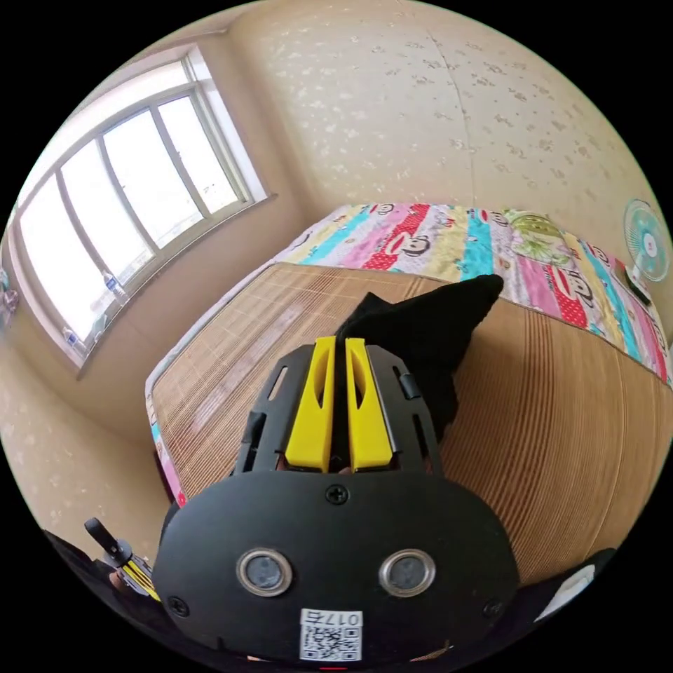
Depth to pixel (x=317, y=284), please. Tell me briefly.
Answer:
I'd estimate 66 centimeters.
pixel (x=330, y=284) or pixel (x=181, y=427) nearer to camera
Tell me briefly.
Answer:
Should be pixel (x=181, y=427).
pixel (x=238, y=270) further from lens than pixel (x=230, y=390)
Return a boolean.
Answer:
True
